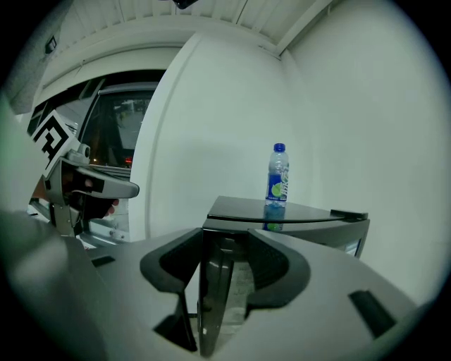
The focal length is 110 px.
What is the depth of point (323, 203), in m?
0.517
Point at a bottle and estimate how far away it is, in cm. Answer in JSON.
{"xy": [279, 166], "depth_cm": 31.3}
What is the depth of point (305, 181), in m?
0.621
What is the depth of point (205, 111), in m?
0.534
